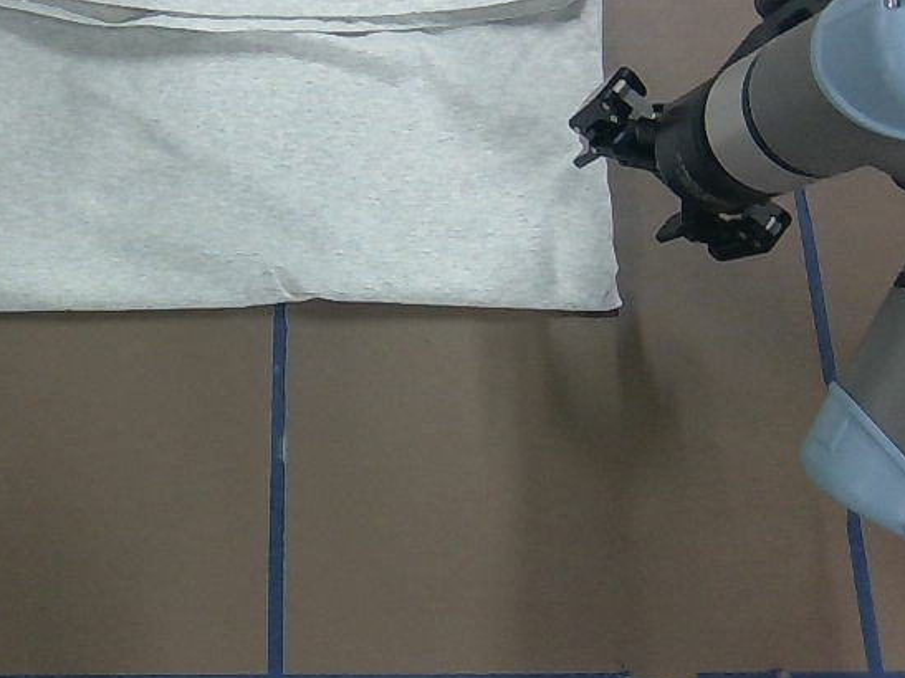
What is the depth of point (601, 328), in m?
0.85
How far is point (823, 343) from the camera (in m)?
0.84
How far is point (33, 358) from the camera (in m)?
0.83
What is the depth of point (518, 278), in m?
0.84
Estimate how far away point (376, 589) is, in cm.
78.2
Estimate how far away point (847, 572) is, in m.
0.79
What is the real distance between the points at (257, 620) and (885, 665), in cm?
41.6
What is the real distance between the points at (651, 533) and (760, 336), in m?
0.17
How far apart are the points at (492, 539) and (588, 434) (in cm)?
10.4
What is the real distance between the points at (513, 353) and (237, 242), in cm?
21.6
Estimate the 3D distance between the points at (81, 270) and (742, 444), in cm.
49.0
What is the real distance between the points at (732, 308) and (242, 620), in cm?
42.1
